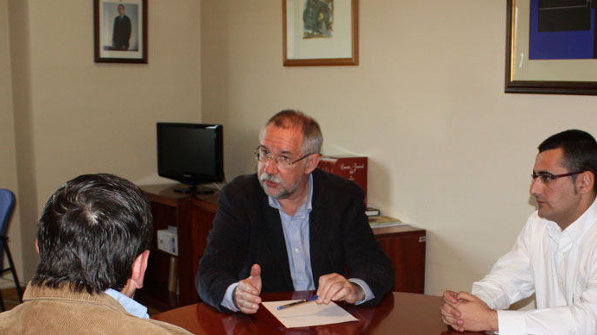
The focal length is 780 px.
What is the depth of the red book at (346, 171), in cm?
426.6
